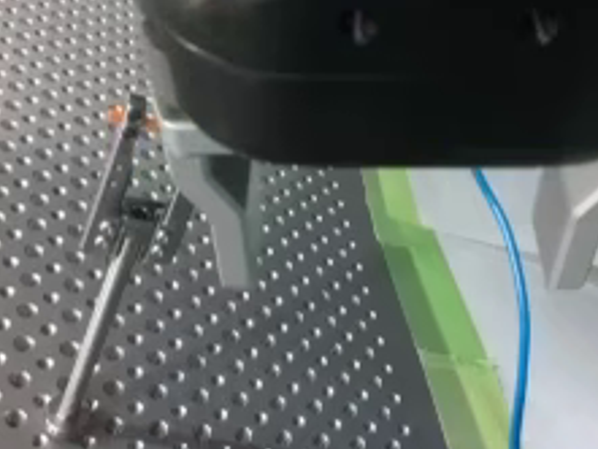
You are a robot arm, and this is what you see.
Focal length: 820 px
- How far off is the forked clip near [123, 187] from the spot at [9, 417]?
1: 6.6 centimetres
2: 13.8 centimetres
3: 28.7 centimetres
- 2
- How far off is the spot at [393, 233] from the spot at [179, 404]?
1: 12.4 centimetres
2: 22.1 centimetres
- 2
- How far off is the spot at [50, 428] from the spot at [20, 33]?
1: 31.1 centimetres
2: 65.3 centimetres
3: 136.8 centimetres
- 1
